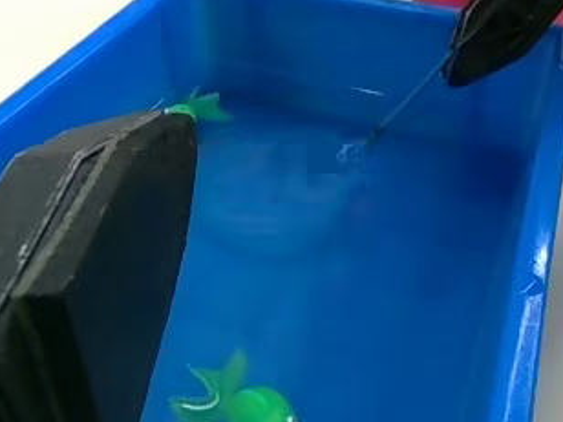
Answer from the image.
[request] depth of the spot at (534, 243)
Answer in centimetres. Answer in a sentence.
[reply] The depth of the spot at (534, 243) is 19.8 centimetres.
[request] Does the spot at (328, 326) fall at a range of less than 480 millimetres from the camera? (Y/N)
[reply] Y
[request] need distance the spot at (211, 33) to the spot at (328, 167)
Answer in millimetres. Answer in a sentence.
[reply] Between the spot at (211, 33) and the spot at (328, 167), the distance is 89 millimetres.
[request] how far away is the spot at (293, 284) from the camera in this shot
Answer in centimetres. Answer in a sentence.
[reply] From where the picture was taken, the spot at (293, 284) is about 27.5 centimetres away.
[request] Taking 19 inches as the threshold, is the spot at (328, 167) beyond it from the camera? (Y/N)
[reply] N
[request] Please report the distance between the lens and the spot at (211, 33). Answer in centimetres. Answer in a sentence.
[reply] The z-distance from the camera to the spot at (211, 33) is 35.3 centimetres.
